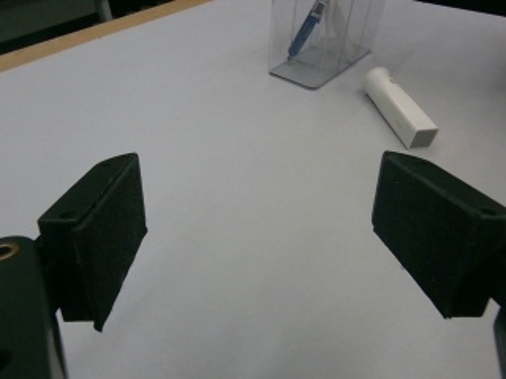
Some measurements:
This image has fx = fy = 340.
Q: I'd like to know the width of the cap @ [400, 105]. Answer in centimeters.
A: 2.5 cm.
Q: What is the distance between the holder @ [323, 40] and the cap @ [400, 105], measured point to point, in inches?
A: 3.5 in.
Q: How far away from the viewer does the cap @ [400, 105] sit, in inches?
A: 10.9 in.
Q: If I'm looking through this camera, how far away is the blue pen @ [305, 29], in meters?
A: 0.303 m.
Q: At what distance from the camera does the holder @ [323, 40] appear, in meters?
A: 0.301 m.
